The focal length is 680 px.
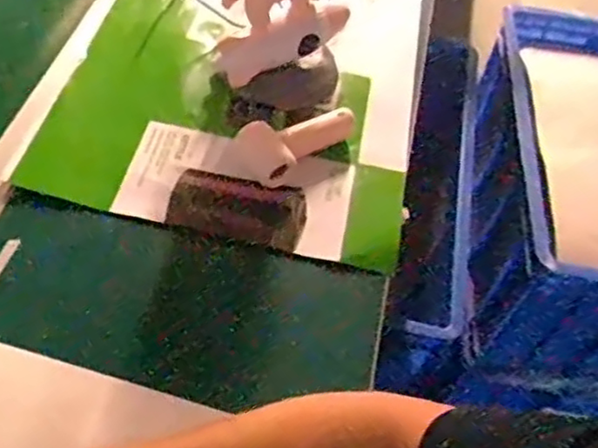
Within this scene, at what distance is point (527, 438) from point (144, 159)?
0.423 metres

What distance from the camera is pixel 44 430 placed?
1.635 ft

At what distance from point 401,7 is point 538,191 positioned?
13.76 inches

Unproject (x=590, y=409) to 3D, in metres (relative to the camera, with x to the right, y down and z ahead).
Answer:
(0.468, 0.299, 1.158)

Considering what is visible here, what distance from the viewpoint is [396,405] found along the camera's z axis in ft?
1.608

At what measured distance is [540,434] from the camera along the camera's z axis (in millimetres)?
473

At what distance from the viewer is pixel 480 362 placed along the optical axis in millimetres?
1161

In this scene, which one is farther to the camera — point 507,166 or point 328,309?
point 507,166

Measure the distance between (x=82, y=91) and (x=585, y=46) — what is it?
1467 mm

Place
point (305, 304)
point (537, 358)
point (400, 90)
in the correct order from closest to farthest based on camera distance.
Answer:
point (305, 304), point (400, 90), point (537, 358)

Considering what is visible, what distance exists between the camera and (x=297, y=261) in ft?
2.100

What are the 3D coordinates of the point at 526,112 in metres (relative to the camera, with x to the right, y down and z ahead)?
(0.391, -0.194, 1.223)

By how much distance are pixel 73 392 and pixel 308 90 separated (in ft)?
1.429

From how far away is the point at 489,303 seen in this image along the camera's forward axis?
43.35 inches

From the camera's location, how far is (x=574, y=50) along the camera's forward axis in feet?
5.879

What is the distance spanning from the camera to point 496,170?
42.33 inches

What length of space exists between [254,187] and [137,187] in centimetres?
11.5

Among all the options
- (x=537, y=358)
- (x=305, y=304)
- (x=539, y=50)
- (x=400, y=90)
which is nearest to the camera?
(x=305, y=304)

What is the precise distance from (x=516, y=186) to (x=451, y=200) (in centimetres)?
10.6

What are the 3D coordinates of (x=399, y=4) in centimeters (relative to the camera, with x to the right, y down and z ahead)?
(13.9, -30.8, 96.7)

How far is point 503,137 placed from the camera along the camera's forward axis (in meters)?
1.138

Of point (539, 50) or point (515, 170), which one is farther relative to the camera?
point (539, 50)

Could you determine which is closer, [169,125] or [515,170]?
[169,125]
